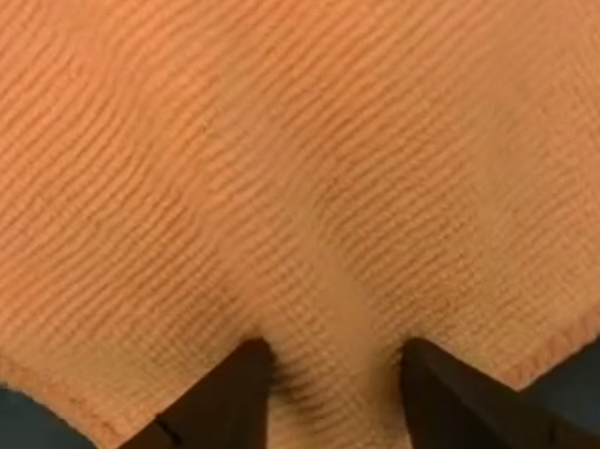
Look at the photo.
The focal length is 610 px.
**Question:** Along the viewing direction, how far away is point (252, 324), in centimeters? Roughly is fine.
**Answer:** 10 centimeters from the camera.

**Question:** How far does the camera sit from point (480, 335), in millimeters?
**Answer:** It's 113 millimeters away.

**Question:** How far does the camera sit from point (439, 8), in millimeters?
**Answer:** Around 96 millimeters.

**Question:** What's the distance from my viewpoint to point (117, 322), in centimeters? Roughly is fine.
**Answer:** Close to 10 centimeters.

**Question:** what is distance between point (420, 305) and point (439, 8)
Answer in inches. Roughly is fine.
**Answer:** Somewhere around 2 inches.

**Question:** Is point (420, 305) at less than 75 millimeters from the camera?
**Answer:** nope

